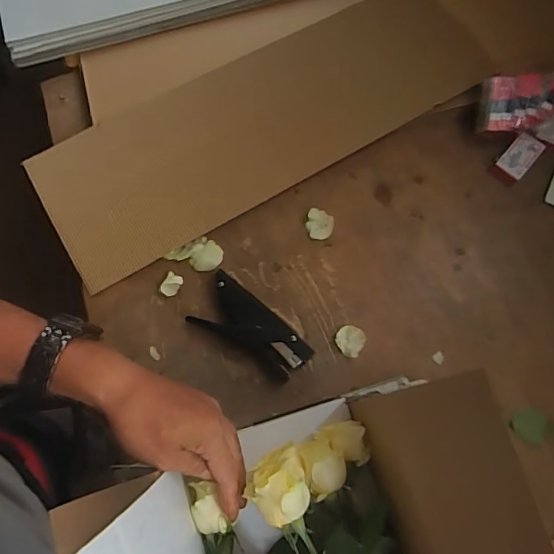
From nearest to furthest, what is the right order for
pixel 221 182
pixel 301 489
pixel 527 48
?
pixel 301 489
pixel 221 182
pixel 527 48

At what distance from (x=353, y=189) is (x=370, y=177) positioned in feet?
0.096

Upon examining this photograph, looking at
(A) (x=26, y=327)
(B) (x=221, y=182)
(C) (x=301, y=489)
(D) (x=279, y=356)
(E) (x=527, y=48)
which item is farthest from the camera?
(E) (x=527, y=48)

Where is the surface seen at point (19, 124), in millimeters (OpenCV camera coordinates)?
(-799, -472, 1382)

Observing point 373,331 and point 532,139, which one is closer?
point 373,331

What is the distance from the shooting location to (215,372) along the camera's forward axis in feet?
1.761

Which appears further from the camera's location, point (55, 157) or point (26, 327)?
point (55, 157)

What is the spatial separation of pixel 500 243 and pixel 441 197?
9.6 cm

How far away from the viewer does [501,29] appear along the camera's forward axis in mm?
646

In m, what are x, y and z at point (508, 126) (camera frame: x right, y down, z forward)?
(0.311, -0.202, 0.599)

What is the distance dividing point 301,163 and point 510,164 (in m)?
0.282

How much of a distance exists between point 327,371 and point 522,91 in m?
0.450

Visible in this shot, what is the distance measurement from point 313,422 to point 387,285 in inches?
8.07

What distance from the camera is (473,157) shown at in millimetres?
613

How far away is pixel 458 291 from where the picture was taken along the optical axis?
22.07 inches

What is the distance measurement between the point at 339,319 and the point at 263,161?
22.7 cm

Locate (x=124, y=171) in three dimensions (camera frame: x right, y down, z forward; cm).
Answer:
(-19.8, -13.8, 58.0)

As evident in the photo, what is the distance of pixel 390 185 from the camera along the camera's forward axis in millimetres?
605

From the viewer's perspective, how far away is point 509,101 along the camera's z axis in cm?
59.2

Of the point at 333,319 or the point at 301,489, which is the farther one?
the point at 333,319

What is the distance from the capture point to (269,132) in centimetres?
59.7

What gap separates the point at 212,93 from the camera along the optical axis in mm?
612

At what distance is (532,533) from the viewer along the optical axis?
10.60 inches
